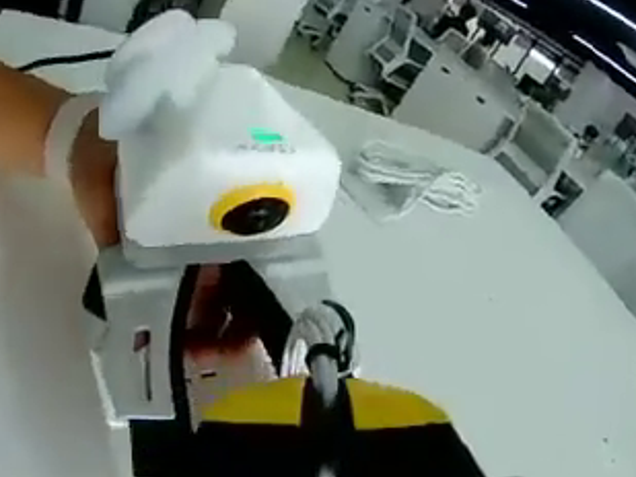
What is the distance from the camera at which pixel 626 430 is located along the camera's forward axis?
432 mm

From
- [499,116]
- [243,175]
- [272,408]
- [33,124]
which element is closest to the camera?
[272,408]

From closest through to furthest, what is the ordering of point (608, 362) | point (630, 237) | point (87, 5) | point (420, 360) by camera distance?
point (420, 360), point (608, 362), point (630, 237), point (87, 5)

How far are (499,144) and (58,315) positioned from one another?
278.6 centimetres

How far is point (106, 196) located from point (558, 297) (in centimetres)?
67.9

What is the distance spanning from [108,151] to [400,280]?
321 millimetres

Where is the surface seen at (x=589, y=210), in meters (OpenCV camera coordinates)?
(0.814, -0.065, 1.122)

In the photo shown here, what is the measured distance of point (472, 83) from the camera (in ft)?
8.98

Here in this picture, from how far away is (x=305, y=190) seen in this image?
0.461 ft

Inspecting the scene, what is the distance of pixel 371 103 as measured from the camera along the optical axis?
3489 mm

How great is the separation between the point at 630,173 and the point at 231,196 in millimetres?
5749

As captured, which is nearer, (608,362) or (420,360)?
(420,360)

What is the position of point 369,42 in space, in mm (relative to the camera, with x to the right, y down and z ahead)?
(451, -1721, 3526)

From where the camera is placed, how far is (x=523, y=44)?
4544 millimetres

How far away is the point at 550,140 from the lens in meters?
2.27

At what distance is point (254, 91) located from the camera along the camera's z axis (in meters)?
0.14

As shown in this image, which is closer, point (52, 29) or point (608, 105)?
point (52, 29)

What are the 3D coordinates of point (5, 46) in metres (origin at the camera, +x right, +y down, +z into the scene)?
(-0.351, -0.202, 0.355)

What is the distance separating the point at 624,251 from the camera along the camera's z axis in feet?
3.37

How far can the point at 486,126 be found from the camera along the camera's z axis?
2.64 m

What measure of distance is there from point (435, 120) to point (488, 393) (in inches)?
112.32

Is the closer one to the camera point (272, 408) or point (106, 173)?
point (272, 408)

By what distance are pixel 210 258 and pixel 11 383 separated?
13.0cm
